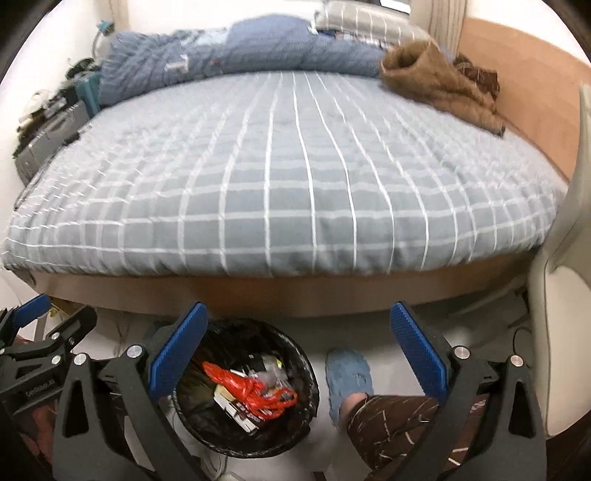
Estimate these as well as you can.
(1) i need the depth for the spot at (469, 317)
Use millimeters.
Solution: 659 mm
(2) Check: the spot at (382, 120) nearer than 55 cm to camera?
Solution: yep
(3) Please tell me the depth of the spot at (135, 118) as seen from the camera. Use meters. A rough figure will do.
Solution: 0.49 m
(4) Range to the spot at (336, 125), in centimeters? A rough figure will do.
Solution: 37 cm
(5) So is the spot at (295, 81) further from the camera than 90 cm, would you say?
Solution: nope
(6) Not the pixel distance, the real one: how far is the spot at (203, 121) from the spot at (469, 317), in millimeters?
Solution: 1037 mm
